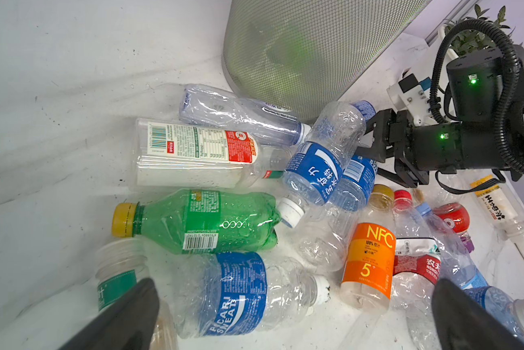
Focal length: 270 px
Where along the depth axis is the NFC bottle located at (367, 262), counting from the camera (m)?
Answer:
roughly 0.312 m
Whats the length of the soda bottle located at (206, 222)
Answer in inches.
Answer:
roughly 6.2 in
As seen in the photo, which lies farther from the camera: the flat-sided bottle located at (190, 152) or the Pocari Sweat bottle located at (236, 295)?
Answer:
the flat-sided bottle
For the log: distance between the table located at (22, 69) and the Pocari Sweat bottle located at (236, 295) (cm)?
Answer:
roughly 34.6 cm
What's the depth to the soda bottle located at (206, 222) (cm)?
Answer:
roughly 26.4 cm
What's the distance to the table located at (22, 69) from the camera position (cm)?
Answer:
roughly 31.8 cm
